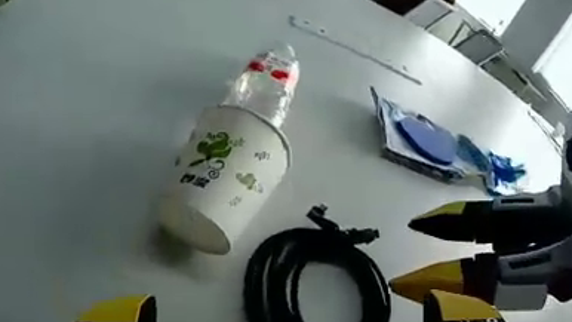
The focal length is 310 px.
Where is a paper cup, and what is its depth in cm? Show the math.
Pixel: (233, 159)
Endpoints: (185, 240), (260, 116)
Apparent span = sqrt((260 - 185)^2 + (240 - 116)^2) = 145 px
True span ≈ 9.3 cm
Depth = focal length * true span / apparent span = 310 * 9.3 / 145 = 19.9 cm
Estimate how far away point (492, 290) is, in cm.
13.4
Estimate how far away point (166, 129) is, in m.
0.250
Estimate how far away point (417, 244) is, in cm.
28.0
